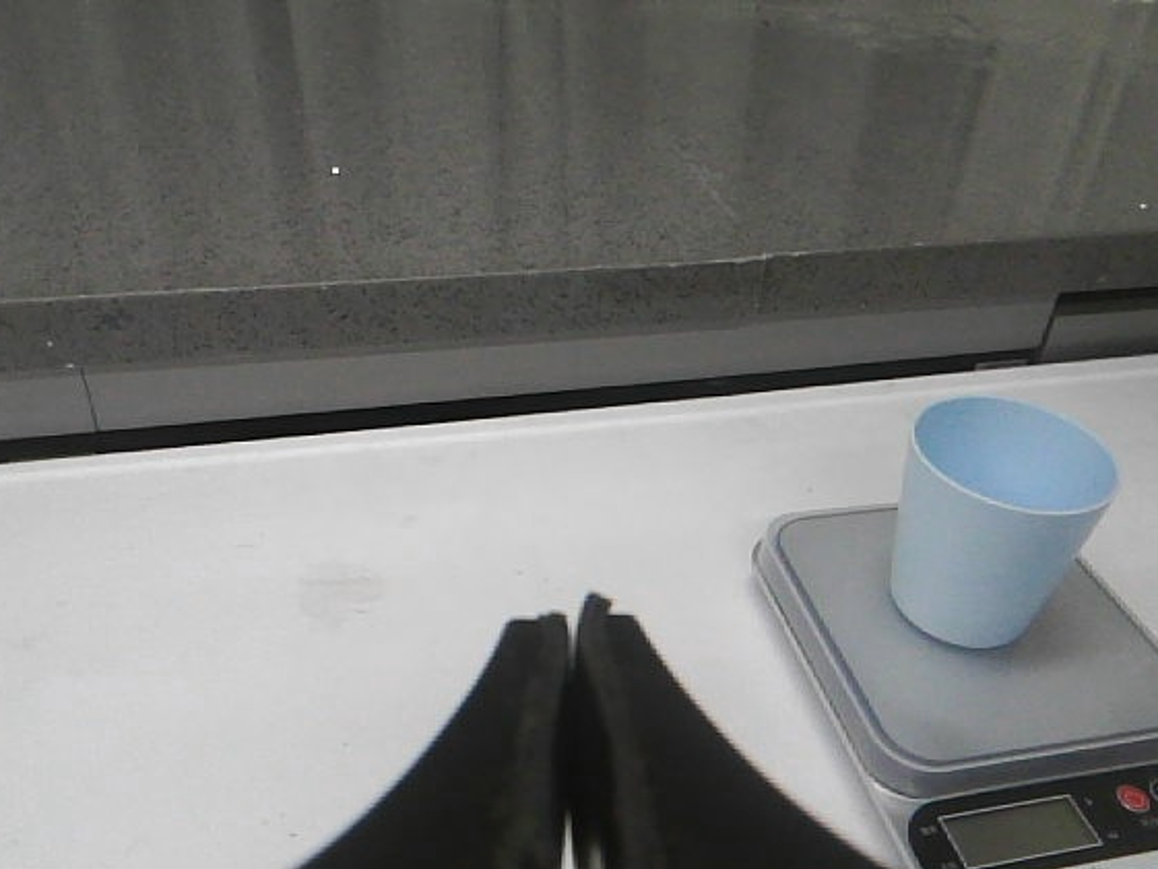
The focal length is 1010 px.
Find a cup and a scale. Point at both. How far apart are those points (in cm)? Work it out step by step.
Cup: at (1010, 484), depth ≈ 41.4 cm
Scale: at (1043, 773), depth ≈ 38.6 cm
Difference in the image plane ≈ 10.8 cm
Depth difference = 41.4 - 38.6 = 2.8 cm
Distance = sqrt(difference in the image plane^2 + depth difference^2) = sqrt(10.8^2 + 2.8^2) = 11.2 cm
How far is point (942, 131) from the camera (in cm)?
76.7
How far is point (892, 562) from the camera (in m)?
0.438
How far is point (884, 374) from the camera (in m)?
0.674
